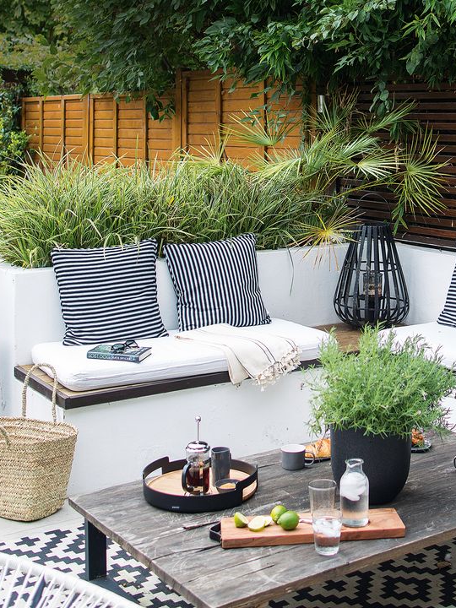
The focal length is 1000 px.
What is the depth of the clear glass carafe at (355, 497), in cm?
312.5
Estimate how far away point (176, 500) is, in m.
3.326
